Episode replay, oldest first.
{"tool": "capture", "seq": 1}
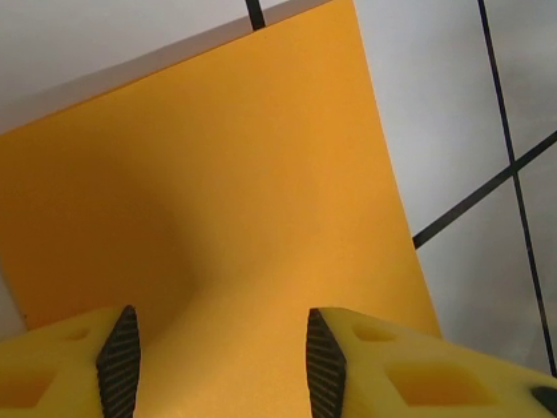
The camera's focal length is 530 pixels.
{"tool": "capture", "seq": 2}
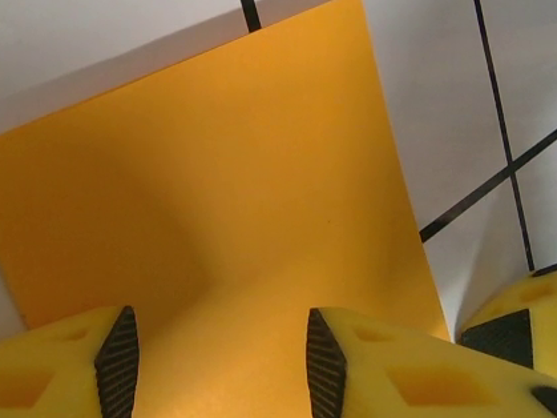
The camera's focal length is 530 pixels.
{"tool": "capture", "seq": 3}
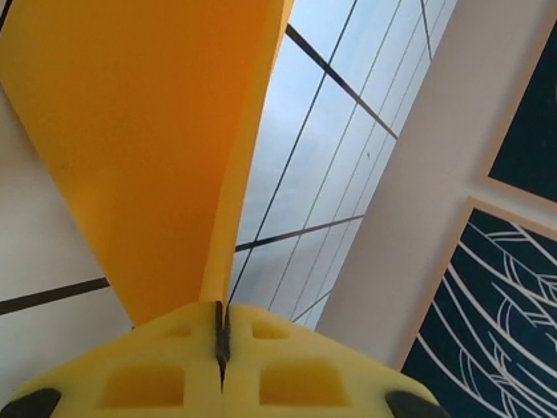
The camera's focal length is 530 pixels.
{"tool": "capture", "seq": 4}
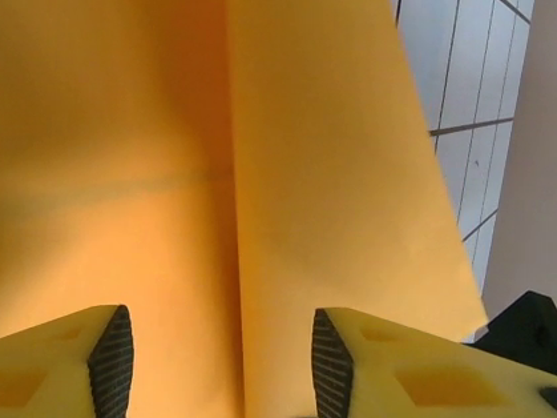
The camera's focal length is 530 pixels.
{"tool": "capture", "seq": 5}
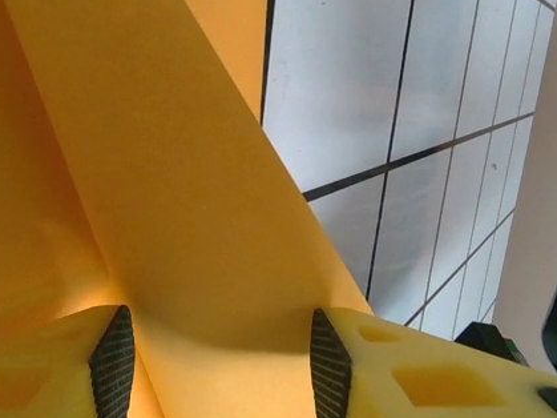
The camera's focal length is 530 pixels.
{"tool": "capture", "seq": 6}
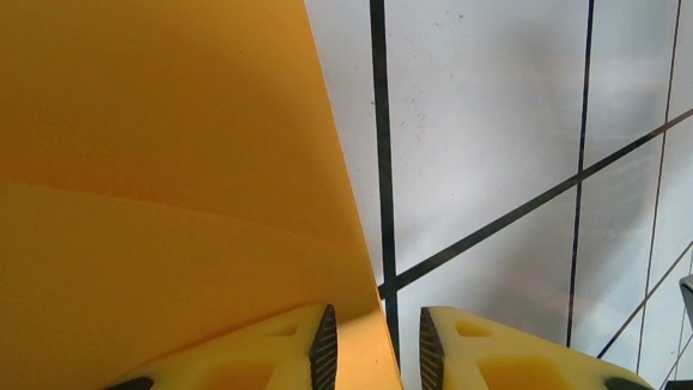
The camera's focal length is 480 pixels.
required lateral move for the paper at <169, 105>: left
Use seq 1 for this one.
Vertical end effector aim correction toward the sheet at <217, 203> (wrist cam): up
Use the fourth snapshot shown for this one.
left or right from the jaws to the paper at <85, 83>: left
